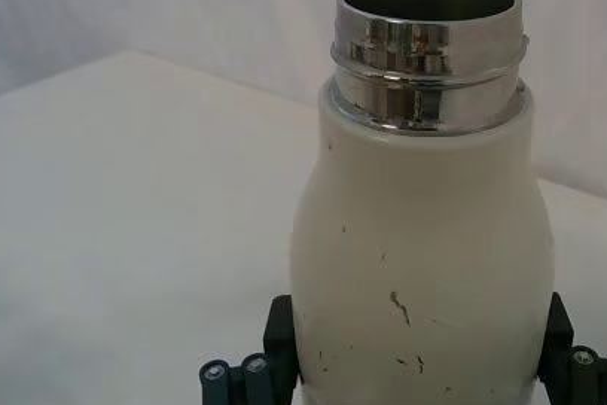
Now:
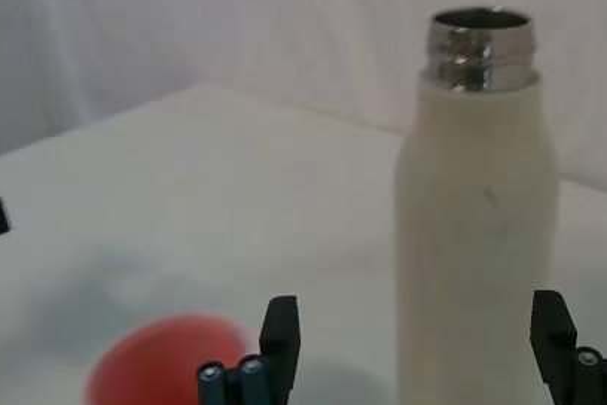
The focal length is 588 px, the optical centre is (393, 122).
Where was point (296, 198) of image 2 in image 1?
[215, 206]
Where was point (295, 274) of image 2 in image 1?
[199, 320]
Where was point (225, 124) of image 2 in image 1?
[142, 103]
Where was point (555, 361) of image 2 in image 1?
on the gripper
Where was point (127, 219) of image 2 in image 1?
out of view
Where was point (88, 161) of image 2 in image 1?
out of view
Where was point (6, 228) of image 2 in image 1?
out of view
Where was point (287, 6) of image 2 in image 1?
out of view
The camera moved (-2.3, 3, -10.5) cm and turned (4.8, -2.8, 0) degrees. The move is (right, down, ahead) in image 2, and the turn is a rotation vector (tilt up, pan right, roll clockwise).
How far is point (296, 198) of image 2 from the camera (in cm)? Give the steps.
Same point in image 1: (215, 206)
Lens distortion: small
Corrected for the turn = (215, 206) rotated by (-4.8, 2.8, 0) degrees = (243, 256)
Disparity in y = 256 - 198 = 58 px
Pixels from centre = 256 - 122 = 134 px
Depth = (focal length * move down - pixels from centre * move ahead) / disparity = (588 * 3 - 134 * (-10.5)) / 58 = (1764 - (-1407)) / 58 = 3171 / 58 = 54.7 cm
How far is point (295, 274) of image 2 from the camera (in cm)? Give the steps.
Same point in image 1: (199, 320)
Lens distortion: small
Corrected for the turn = (199, 320) rotated by (-4.8, 2.8, 0) degrees = (225, 373)
Disparity in y = 373 - 274 = 99 px
Pixels from centre = 373 - 122 = 251 px
Depth = (focal length * move down - pixels from centre * move ahead) / disparity = (588 * 3 - 251 * (-10.5)) / 99 = (1764 - (-2635.5)) / 99 = 4399.5 / 99 = 44.4 cm
